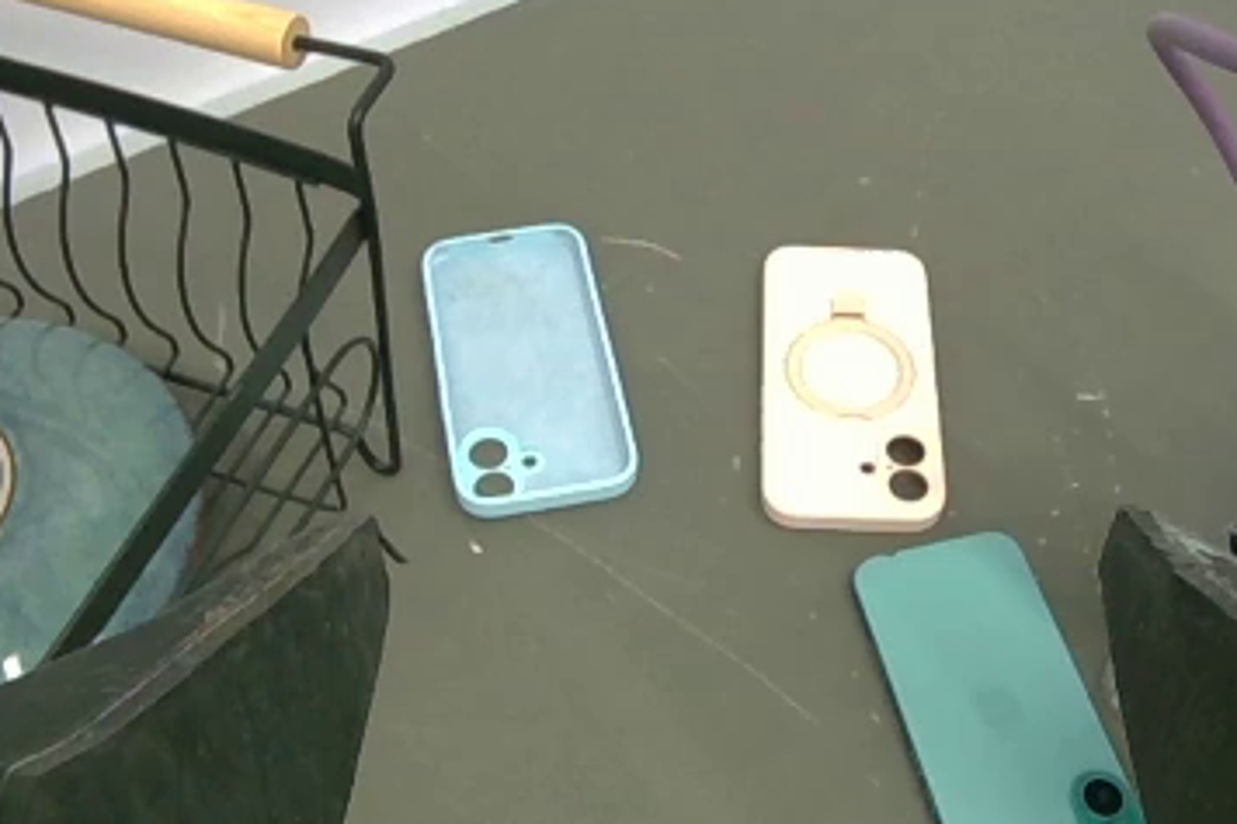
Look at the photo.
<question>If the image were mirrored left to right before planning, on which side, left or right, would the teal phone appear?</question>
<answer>Left</answer>
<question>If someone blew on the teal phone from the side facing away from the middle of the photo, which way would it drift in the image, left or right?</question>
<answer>Left</answer>
